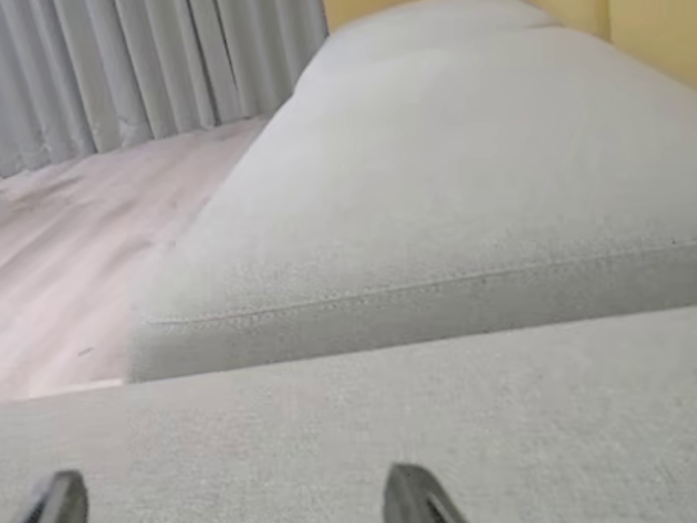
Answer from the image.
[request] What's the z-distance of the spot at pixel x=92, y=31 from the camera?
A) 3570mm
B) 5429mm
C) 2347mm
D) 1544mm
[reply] A
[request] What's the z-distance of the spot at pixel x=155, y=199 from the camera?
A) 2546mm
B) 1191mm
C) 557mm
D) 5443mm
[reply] A
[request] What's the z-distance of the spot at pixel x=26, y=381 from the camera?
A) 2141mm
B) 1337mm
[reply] B
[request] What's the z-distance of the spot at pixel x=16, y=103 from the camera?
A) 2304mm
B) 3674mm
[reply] B
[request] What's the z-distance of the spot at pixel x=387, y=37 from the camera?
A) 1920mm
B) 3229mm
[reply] A
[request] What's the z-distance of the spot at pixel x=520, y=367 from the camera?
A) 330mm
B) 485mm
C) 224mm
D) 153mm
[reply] A
